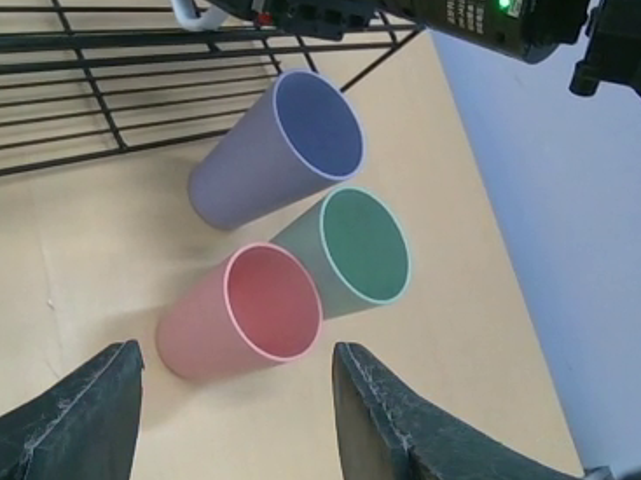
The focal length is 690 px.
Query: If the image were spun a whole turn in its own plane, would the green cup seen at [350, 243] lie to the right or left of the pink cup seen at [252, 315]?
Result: Right
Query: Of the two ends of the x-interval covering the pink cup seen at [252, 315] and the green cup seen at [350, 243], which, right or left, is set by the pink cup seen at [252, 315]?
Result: Left
